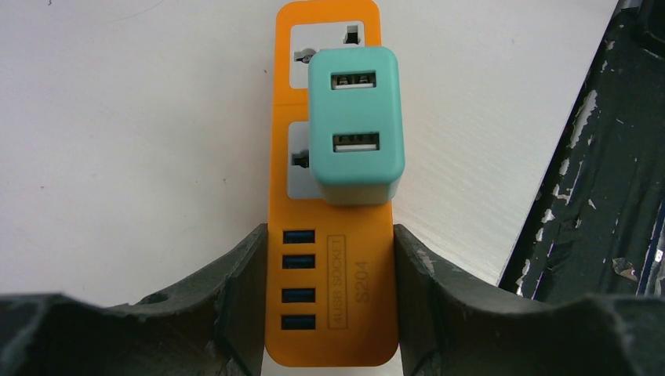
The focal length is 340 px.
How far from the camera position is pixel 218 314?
0.073 meters

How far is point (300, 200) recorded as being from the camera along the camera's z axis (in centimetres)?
13.2

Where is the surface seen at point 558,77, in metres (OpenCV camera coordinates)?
(0.143, -0.072, 0.217)

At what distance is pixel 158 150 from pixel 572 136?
240mm

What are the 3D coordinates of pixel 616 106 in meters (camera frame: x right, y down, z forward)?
(0.176, -0.052, 0.212)

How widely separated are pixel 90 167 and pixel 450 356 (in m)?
0.191

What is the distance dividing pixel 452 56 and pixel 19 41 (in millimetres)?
255

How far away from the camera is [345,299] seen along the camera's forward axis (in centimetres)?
12.2

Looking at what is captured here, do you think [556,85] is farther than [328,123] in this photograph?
Yes

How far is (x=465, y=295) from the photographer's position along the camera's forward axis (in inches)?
2.88

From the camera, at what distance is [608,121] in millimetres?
208

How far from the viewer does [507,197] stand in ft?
0.622

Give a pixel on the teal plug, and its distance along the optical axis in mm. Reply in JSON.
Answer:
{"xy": [354, 121], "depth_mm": 89}

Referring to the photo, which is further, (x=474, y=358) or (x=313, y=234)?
(x=313, y=234)

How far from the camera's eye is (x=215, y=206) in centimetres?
17.5

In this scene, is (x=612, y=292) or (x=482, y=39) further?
(x=482, y=39)

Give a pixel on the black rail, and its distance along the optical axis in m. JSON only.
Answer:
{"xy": [612, 157], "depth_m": 0.201}

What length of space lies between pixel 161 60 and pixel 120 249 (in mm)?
109

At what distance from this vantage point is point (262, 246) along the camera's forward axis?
0.118 metres
